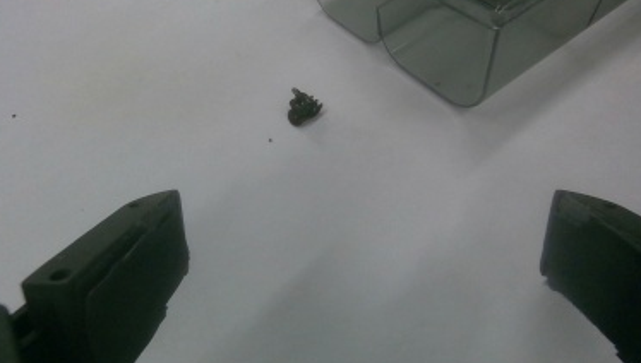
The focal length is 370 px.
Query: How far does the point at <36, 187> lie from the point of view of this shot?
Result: 0.182 m.
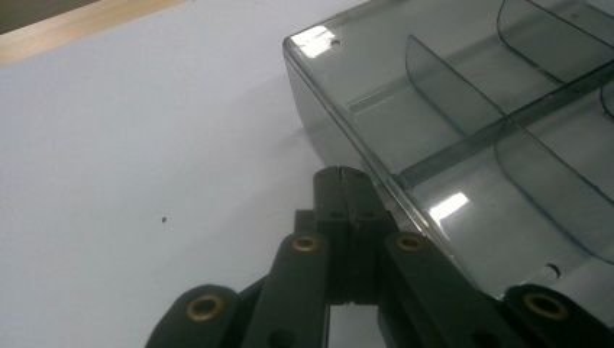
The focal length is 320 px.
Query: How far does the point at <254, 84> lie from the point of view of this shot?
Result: 0.179 m.
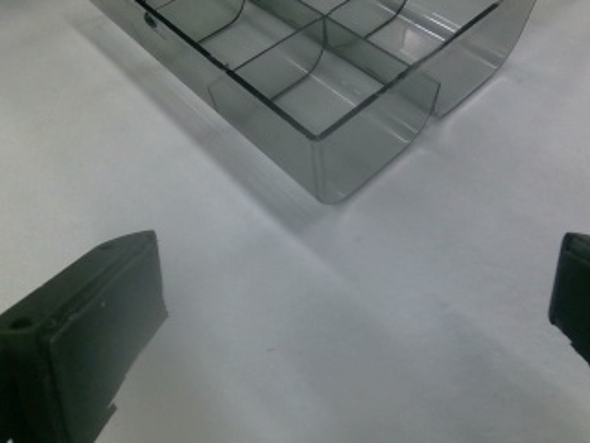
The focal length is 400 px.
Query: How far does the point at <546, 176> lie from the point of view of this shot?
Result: 0.148 m.
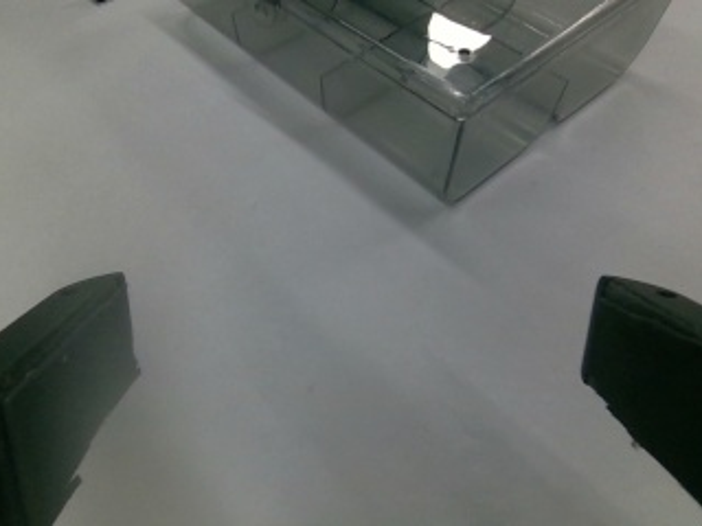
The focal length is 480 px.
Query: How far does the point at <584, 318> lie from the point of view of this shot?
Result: 0.149 m.
